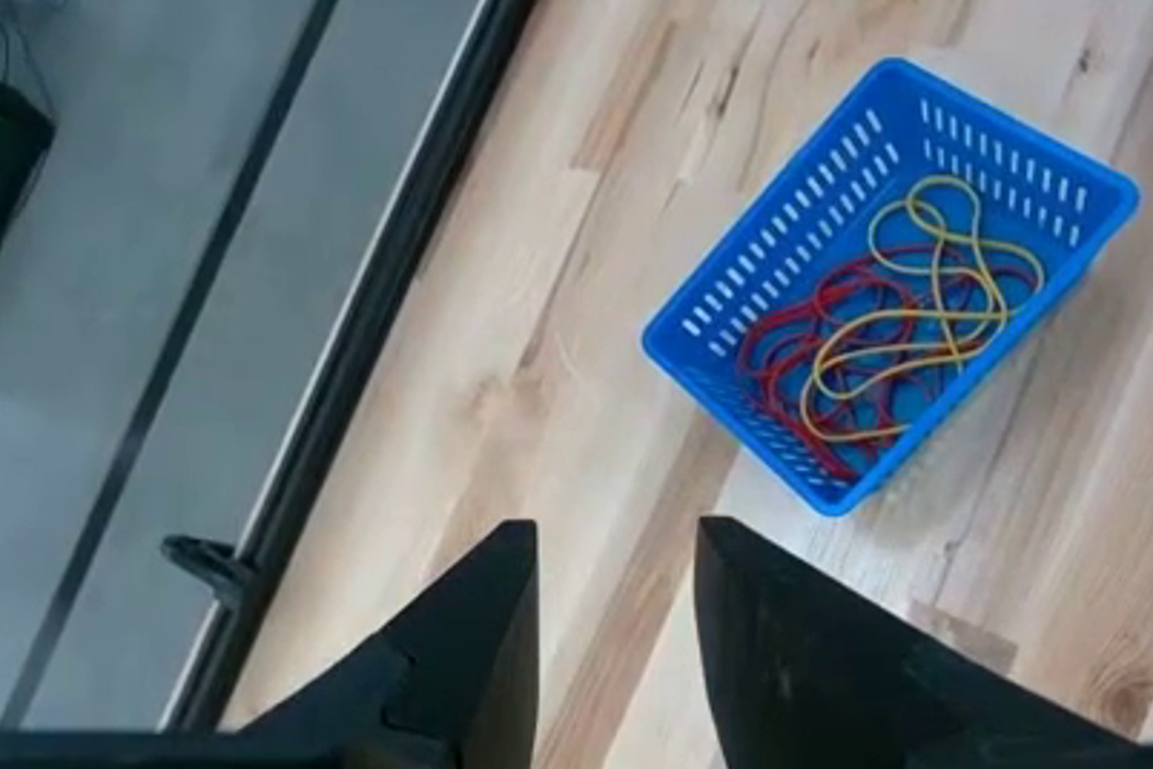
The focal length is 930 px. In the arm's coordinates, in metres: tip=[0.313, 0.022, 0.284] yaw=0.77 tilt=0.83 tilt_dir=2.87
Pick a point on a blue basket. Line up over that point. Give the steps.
Blue basket: at (913, 130)
Spot straight below the gripper: (941, 678)
Error right in the image ~ 0.022 m (measured parallel to the ground, though from here the point appears left of the landing spot)
Error up in the image ~ 0.218 m
Image right, in the arm's axes = (cos(yaw), sin(yaw)) = (cos(0.77), sin(0.77)) = (0.718, 0.696)
Image up, in the arm's axes = (-sin(yaw), cos(yaw)) = (-0.696, 0.718)
Move = error right * image right + error up * image up = 0.022 * (0.718, 0.696) + 0.218 * (-0.696, 0.718) = (-0.136, 0.172) m
Goal = tip + move = (0.313, 0.022) + (-0.136, 0.172) = (0.177, 0.194) m
Length of the move = sqrt((-0.136)**2 + 0.172**2) = 0.219 m
Already lined up (within 0.02 m)? 0.219 >= 0.02, so no
